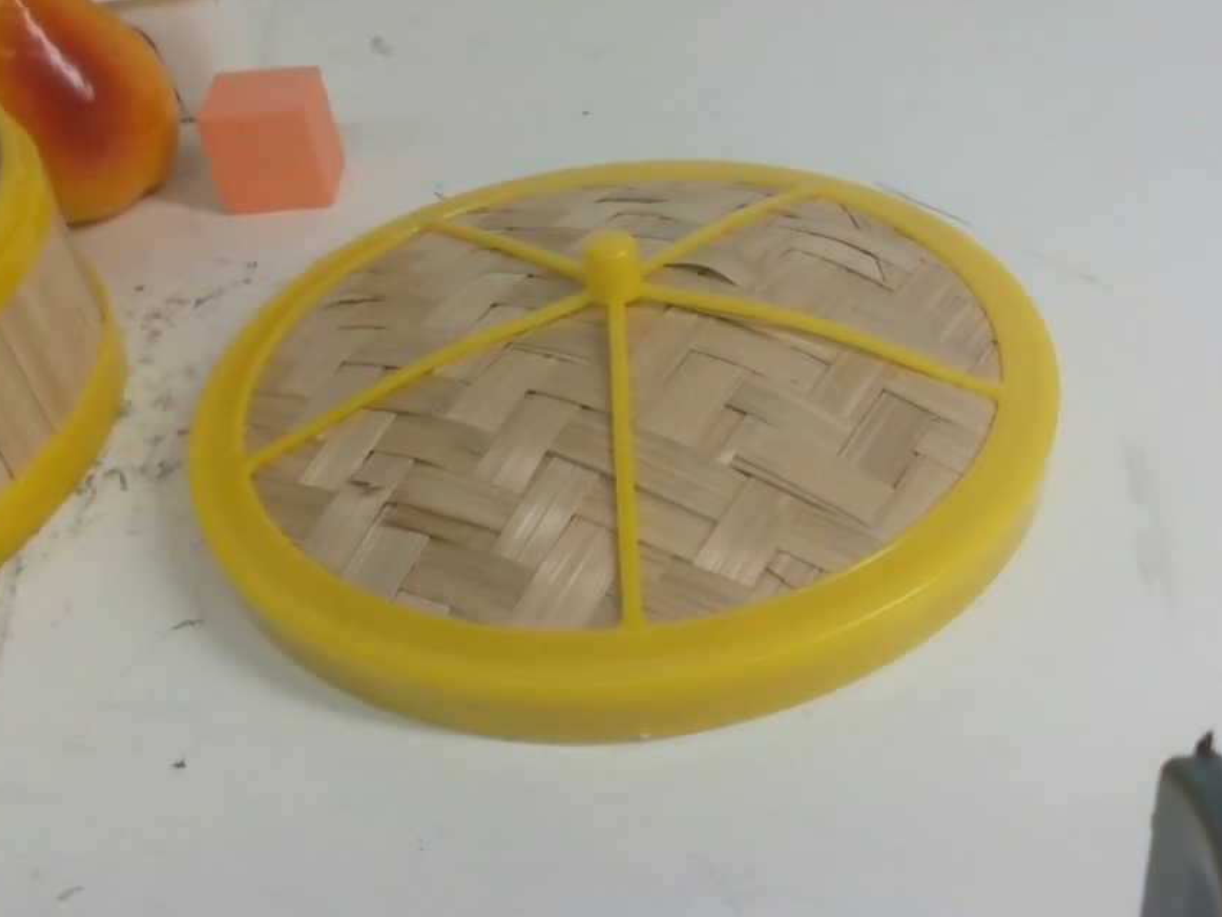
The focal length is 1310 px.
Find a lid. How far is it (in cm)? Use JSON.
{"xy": [623, 441], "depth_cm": 30.6}
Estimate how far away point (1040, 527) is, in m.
0.314
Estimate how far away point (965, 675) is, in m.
0.284
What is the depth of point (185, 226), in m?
0.456
